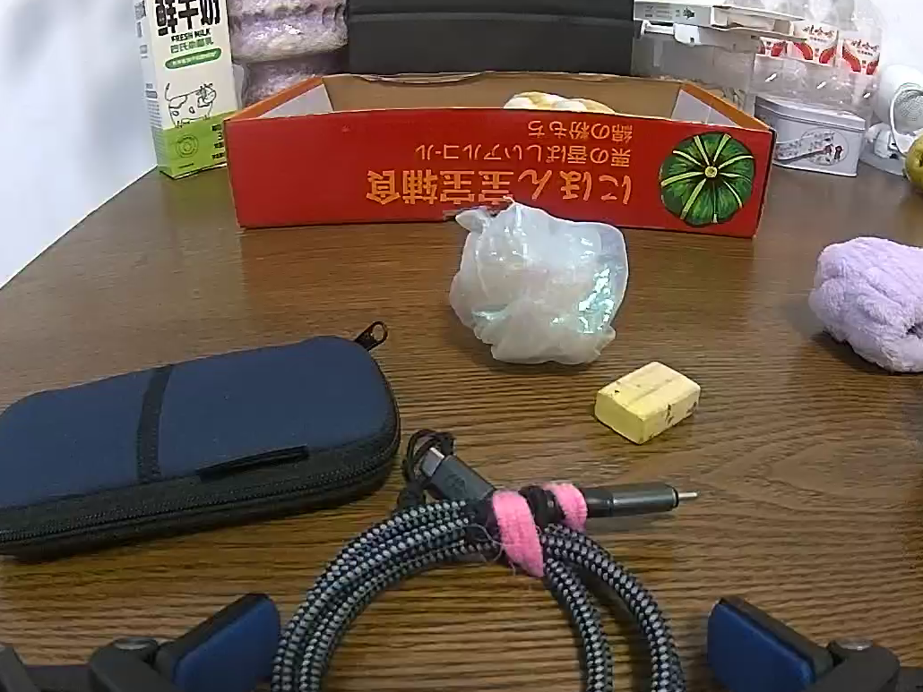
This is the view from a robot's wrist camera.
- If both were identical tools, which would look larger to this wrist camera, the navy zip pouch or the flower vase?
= the navy zip pouch
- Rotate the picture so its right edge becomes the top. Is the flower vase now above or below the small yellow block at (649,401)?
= below
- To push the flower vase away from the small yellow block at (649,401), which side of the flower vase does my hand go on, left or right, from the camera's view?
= right
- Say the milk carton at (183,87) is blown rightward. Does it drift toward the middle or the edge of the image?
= the middle
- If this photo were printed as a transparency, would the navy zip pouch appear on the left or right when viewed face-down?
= right
